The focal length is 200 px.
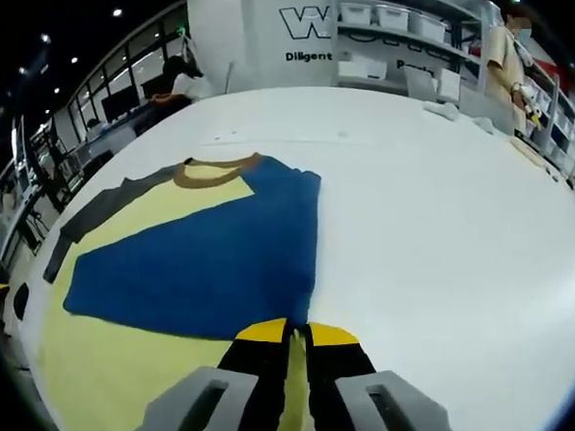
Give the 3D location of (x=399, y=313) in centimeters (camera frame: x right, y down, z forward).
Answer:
(7.6, 6.6, 11.1)

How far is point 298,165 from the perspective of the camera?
25.2 cm

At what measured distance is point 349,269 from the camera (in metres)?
0.142

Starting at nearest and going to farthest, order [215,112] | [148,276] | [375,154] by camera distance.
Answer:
[148,276] < [375,154] < [215,112]

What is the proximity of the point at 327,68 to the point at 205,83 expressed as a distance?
4.474 feet

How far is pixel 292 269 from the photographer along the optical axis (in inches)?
5.30

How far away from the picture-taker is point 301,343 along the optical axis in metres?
0.103

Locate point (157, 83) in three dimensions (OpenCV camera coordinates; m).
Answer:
(-2.082, -2.153, 2.259)

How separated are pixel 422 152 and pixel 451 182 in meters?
0.083

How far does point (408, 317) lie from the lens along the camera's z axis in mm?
107

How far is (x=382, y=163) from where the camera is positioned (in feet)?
0.804

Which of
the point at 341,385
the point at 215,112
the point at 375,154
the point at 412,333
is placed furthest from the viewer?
the point at 215,112

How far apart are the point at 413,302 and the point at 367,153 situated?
21.3 cm

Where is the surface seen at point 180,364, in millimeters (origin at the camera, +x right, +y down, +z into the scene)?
(-73, 98, 95)

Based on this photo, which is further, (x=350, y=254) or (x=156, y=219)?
(x=156, y=219)

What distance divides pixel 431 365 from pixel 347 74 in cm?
198.9

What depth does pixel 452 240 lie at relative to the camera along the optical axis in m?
0.146

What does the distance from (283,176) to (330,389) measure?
20.2cm

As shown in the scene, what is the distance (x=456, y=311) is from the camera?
100mm

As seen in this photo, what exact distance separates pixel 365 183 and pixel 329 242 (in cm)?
9.4

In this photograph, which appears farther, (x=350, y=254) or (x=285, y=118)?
(x=285, y=118)

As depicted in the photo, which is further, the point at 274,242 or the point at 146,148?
the point at 146,148

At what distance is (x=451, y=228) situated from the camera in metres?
0.156
